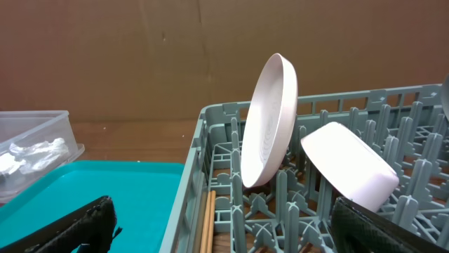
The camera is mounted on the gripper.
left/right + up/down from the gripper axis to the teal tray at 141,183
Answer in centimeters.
15.0 centimeters to the left; 19.8 centimeters down
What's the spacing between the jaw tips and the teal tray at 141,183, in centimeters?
36.1 centimeters
